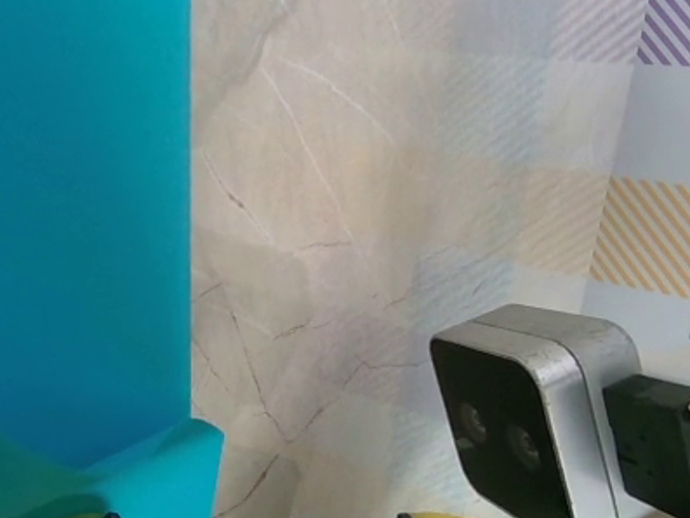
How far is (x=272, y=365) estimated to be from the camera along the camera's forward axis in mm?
133

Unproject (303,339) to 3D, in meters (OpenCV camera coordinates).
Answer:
(-0.009, 0.017, 0.142)

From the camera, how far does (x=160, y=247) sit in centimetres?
9.5

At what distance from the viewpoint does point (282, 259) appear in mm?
128

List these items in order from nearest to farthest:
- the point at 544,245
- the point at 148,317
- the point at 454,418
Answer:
the point at 148,317 < the point at 454,418 < the point at 544,245

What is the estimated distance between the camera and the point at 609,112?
44.3cm

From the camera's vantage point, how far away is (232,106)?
0.104 meters

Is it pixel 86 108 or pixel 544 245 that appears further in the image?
pixel 544 245

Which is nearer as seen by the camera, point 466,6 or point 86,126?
point 86,126

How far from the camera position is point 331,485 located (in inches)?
6.85

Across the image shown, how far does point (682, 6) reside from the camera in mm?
539

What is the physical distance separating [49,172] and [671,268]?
57.7cm

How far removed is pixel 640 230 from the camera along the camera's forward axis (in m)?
0.578

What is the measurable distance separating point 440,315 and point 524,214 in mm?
97

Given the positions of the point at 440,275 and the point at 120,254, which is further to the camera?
the point at 440,275

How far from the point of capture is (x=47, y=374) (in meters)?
0.078

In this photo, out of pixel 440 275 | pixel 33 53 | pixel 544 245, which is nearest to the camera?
pixel 33 53

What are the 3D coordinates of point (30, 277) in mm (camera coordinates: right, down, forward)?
(-36, 2, 74)

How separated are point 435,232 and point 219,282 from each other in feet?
0.342

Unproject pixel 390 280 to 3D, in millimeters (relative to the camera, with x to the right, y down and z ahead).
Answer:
(11, 6, 180)

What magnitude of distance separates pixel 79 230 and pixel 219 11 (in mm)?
39

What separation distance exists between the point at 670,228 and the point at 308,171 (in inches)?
20.04
